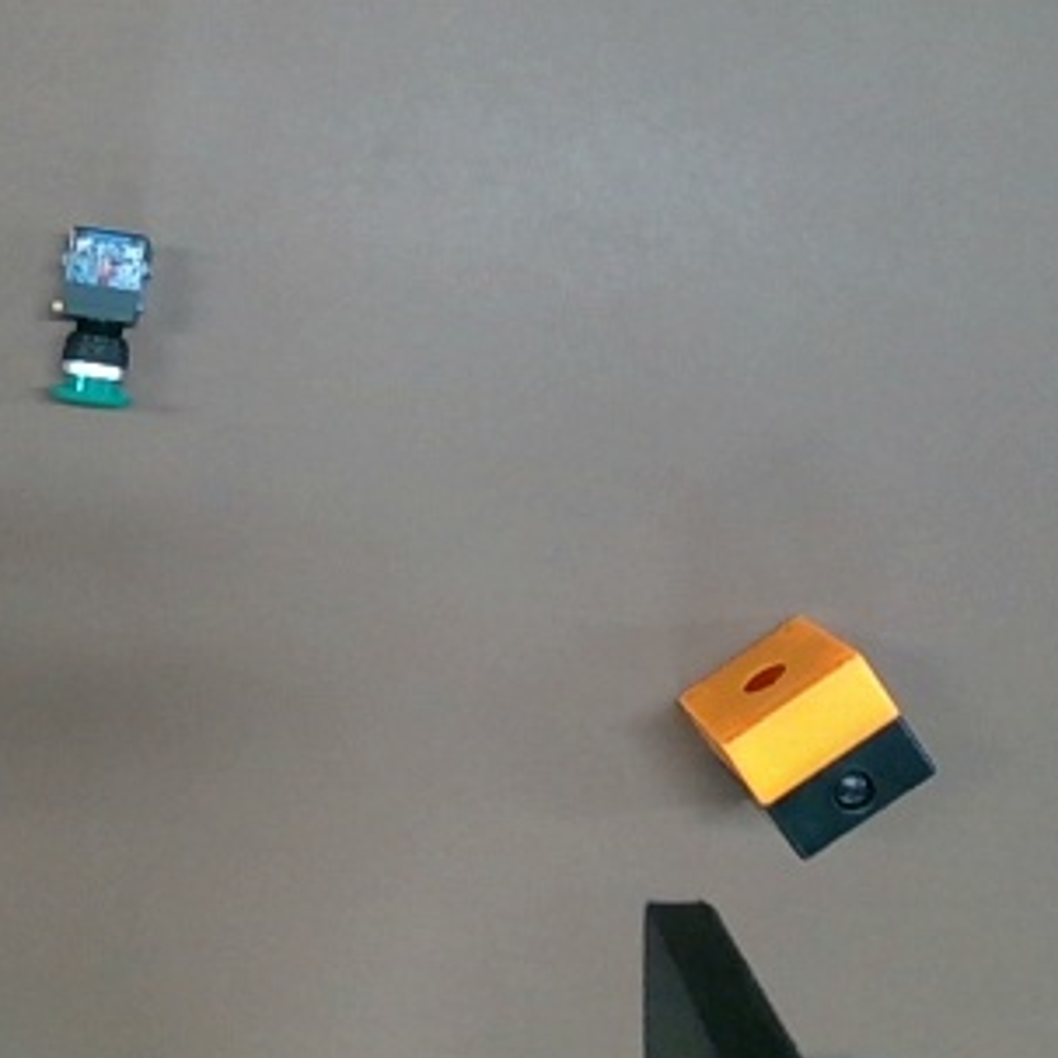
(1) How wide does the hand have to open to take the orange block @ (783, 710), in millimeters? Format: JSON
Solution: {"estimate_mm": 73}
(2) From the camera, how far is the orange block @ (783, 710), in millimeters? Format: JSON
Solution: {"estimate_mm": 579}
